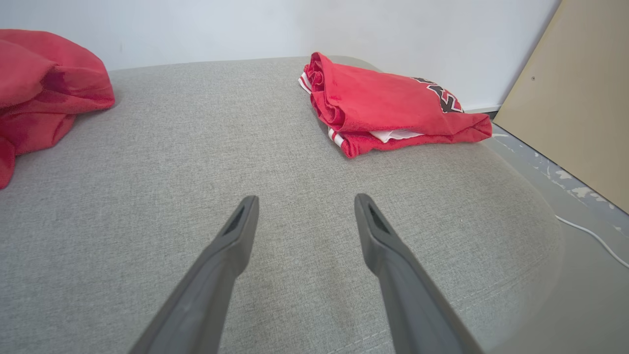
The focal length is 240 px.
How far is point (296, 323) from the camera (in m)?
0.143
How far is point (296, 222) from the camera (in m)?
0.184
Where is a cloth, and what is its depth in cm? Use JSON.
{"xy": [385, 111], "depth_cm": 24.1}
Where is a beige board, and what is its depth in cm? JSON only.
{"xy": [564, 113], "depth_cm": 74.8}
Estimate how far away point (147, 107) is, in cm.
26.2
